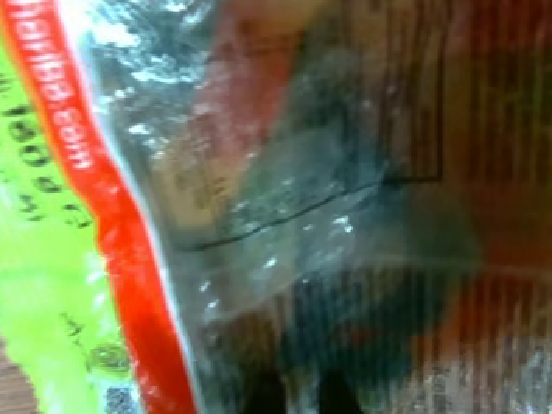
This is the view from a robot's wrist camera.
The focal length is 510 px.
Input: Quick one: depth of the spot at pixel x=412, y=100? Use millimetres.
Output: 70 millimetres
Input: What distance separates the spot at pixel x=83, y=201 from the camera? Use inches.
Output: 3 inches
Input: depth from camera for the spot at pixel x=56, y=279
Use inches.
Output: 3 inches
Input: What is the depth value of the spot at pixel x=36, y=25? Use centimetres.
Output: 6 centimetres
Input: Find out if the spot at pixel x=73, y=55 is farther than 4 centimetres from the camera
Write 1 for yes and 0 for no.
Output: 1
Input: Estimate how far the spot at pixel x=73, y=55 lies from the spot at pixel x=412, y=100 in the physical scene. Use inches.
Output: 2 inches
